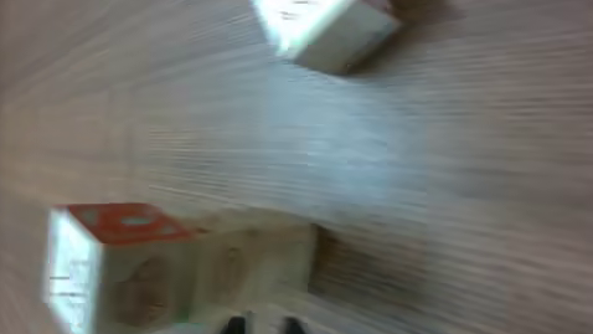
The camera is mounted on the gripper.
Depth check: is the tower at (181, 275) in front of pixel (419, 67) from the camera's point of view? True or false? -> true
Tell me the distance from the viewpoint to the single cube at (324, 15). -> 0.127 m or so.
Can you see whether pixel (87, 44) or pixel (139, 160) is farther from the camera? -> I'd go with pixel (87, 44).
